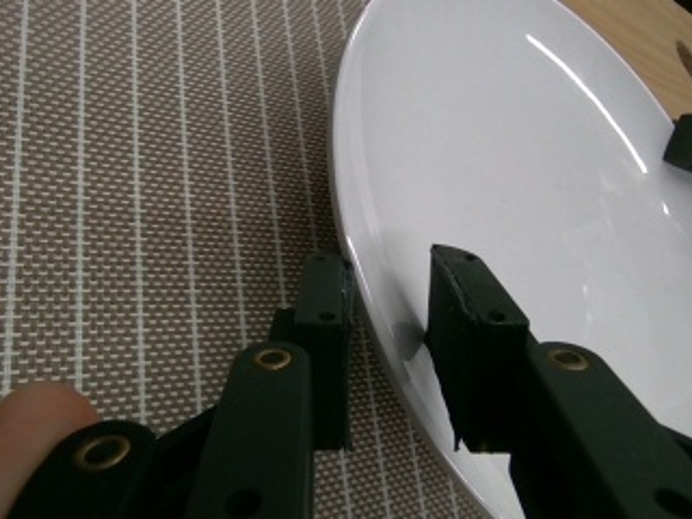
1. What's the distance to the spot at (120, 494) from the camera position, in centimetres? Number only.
4.9
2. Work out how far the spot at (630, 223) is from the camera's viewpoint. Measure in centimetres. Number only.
19.8
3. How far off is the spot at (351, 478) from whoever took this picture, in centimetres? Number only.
12.9
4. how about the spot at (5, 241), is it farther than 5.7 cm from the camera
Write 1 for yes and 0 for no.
1
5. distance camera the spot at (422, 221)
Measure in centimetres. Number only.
14.7
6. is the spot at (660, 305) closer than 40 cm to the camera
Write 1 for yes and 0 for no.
1
